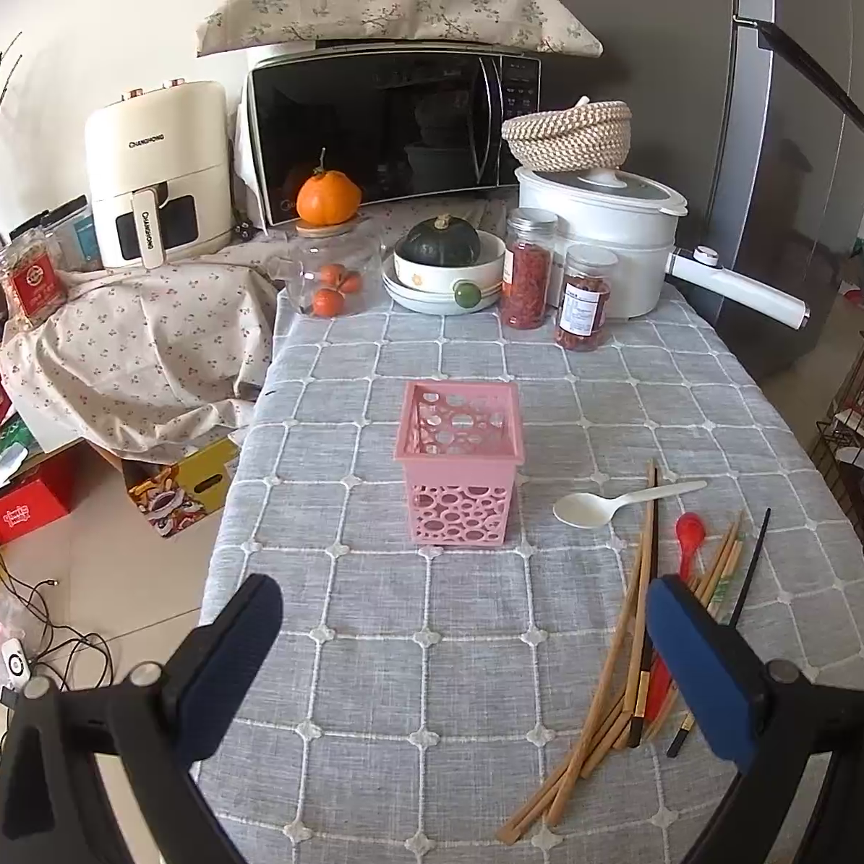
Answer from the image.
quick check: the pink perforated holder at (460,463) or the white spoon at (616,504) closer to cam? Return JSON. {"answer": "pink perforated holder"}
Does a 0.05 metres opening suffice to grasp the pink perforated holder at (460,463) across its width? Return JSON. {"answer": false}
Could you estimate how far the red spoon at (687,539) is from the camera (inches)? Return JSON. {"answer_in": 12.5}
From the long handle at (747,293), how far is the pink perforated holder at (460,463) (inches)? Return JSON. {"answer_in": 18.5}
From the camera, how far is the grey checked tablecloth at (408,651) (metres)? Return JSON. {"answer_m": 0.268}
